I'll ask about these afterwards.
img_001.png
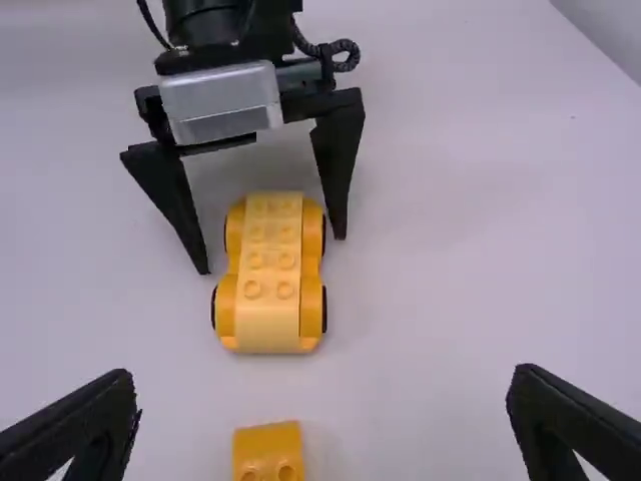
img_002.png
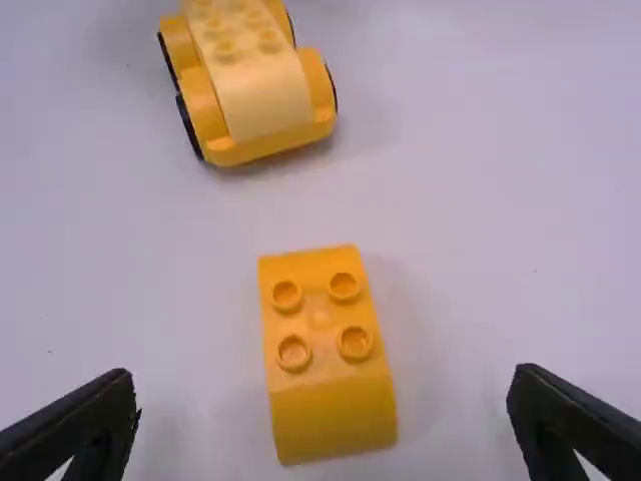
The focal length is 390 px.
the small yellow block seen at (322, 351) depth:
4 inches
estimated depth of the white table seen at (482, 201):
6 inches
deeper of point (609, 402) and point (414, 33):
point (414, 33)
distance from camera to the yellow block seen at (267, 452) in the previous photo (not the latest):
7 inches
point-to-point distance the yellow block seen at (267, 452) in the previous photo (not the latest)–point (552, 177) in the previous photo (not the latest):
11 inches
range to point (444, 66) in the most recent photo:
8 inches
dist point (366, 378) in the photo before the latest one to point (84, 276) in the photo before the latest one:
7 inches
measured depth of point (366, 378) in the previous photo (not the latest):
9 inches
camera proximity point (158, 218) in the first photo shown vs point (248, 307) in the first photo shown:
point (248, 307) in the first photo shown
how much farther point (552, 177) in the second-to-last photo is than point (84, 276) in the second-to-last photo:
2 inches
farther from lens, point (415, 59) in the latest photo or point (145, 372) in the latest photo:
point (415, 59) in the latest photo
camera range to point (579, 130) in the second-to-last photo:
13 inches
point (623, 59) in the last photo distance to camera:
8 inches
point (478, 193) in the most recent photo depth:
6 inches
